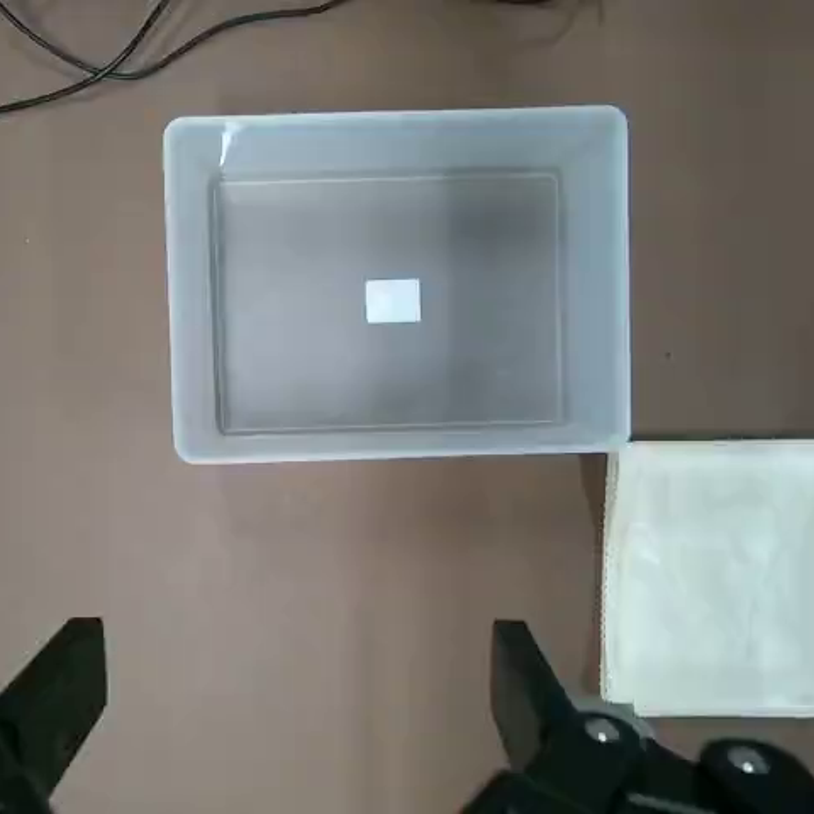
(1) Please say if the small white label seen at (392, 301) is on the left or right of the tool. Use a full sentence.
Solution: To reach the small white label seen at (392, 301), the hand has to go right.
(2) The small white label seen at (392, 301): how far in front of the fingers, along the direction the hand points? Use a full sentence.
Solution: Depth-wise, along the approach, the small white label seen at (392, 301) lies in front of the fingers by 42.3 cm.
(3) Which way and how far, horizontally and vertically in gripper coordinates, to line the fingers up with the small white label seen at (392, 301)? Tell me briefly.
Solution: Shift 4.8 cm to the right and 9.7 cm up.
